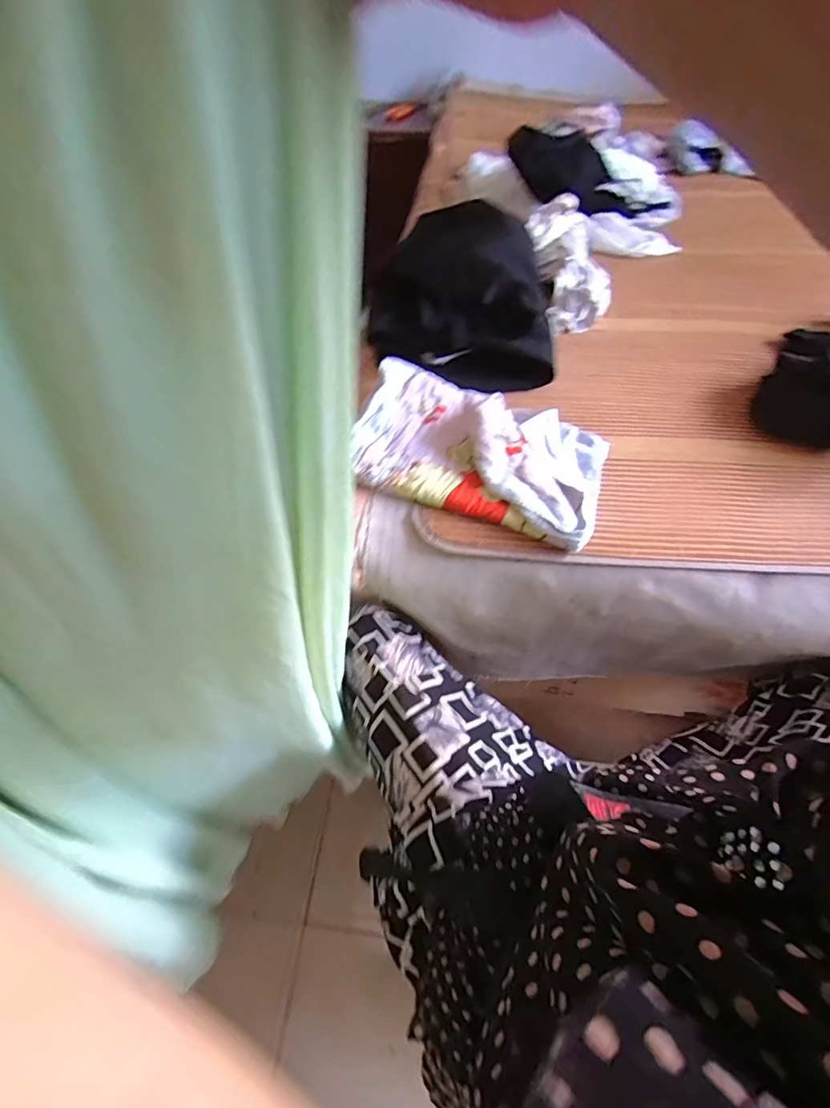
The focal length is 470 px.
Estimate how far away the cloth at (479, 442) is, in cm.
57.3
